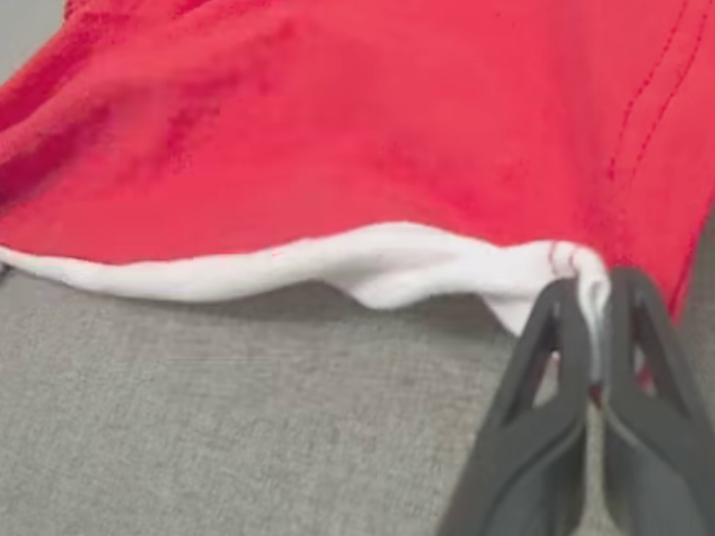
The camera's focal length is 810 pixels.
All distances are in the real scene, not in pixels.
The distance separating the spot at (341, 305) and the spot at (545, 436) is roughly 11.0 cm.
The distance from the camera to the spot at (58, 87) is 29.4 cm.
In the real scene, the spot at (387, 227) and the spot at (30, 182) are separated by 17.1 cm, point to point.
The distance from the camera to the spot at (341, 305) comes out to 18.4 cm.
